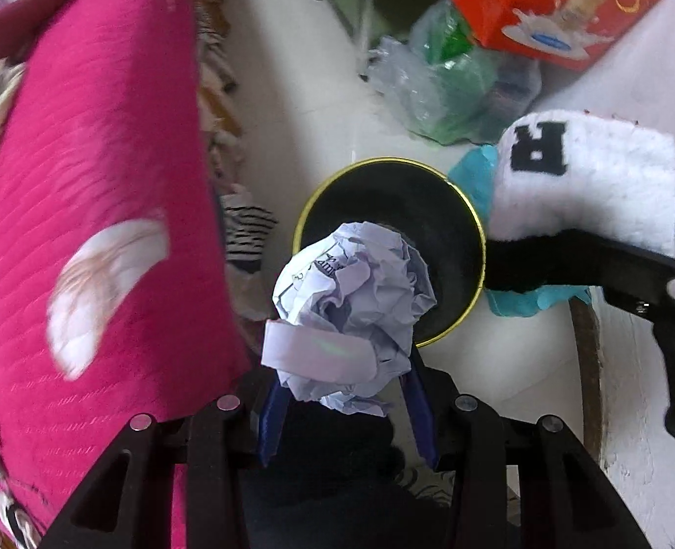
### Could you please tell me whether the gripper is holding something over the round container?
Yes, it is.

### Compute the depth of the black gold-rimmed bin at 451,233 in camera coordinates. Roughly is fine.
44 cm.

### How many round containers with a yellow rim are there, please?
Just one.

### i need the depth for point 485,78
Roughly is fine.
36 cm.

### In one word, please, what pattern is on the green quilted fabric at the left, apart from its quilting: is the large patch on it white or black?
Pink-fabric, white

